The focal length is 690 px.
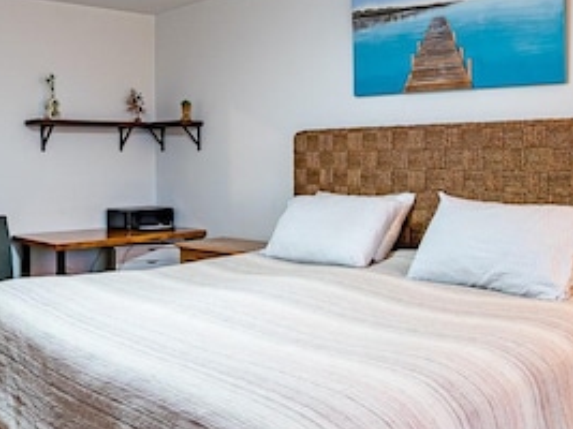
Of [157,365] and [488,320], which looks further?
[488,320]

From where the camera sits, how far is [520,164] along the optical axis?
10.6 feet

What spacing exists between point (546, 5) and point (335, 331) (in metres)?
1.90

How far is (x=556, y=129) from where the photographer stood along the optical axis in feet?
10.2

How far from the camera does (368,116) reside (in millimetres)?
3895

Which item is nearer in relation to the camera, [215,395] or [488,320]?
[215,395]

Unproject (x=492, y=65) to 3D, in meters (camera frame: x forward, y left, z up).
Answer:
(3.32, -0.97, 0.71)

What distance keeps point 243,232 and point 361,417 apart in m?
3.24

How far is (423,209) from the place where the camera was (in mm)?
3556

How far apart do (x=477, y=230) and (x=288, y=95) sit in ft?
5.94

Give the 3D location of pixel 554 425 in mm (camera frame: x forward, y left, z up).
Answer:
(1964, -705, -553)

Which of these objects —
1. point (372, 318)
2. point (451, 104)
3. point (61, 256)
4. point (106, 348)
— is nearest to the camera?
point (106, 348)

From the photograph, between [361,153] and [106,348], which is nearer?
[106,348]

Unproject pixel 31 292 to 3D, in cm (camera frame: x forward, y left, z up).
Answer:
(252, 95, -29)

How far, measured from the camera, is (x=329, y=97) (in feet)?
13.4

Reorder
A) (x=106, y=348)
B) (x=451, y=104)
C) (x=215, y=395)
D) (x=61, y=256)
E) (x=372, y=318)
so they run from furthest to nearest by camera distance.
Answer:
(x=61, y=256)
(x=451, y=104)
(x=372, y=318)
(x=106, y=348)
(x=215, y=395)

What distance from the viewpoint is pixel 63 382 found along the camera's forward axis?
6.25 ft

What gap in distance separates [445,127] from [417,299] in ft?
3.89

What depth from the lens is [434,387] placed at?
168 cm

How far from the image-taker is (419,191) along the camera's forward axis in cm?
358

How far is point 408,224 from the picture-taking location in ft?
11.8

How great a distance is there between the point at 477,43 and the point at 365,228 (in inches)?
40.8

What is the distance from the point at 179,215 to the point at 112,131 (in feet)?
2.65
